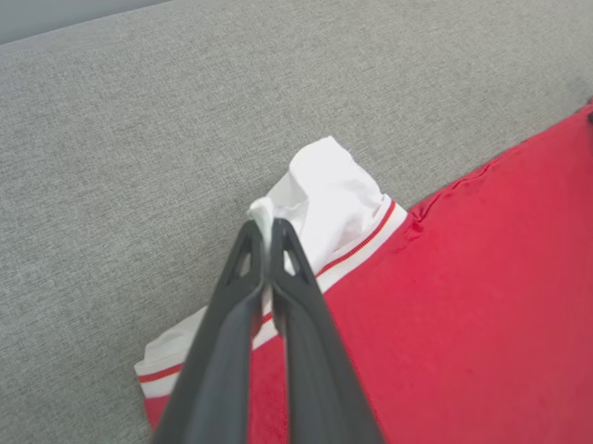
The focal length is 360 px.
> In the actual world, point <432, 337> is how far from point <175, 414>? In cm, please. A rough figure will do. Use a full sentence.
The 3D distance between point <432, 337> and point <175, 414> comes to 19 centimeters.
> Which of point <457, 154> and point <432, 337> is at the greater distance from the camera? Use a full sentence.
Of point <457, 154> and point <432, 337>, the one farther from the camera is point <457, 154>.
> Give me the range from the camera to point <175, 414>. In cm, please. A rough figure will do. Use a full sentence.
The distance between the camera and point <175, 414> comes out to 5 centimeters.
> Is distance camera to point <113, 262> smaller than 10 centimeters?
no
> What's the depth of point <558, 119> in this frame? In cm, please. A rough figure will do. Use a full sentence.
Point <558, 119> is at a depth of 31 centimeters.
> distance from camera to point <475, 115>? In cm, please. A rough figure will do. Use a full sentence.
In this image, the depth of point <475, 115> is roughly 28 centimeters.
